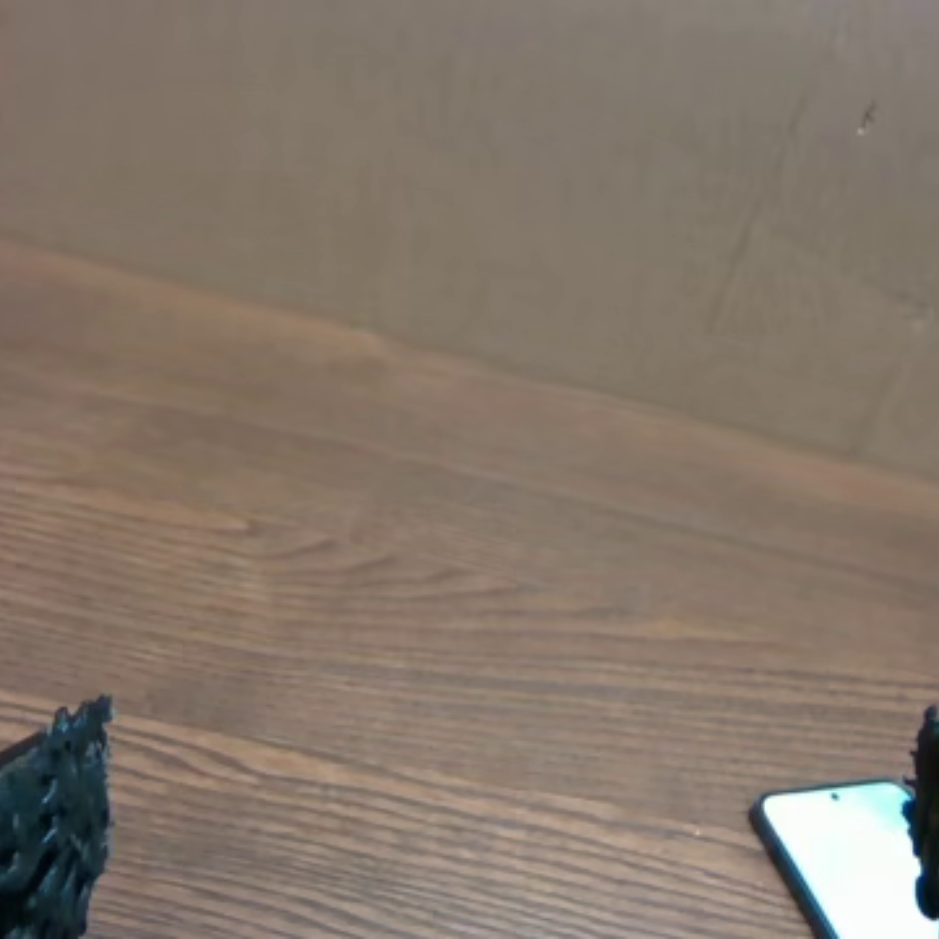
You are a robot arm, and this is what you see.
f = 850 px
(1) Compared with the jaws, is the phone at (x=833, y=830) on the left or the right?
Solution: right
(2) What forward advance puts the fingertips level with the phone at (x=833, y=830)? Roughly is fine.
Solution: roughly 16 cm
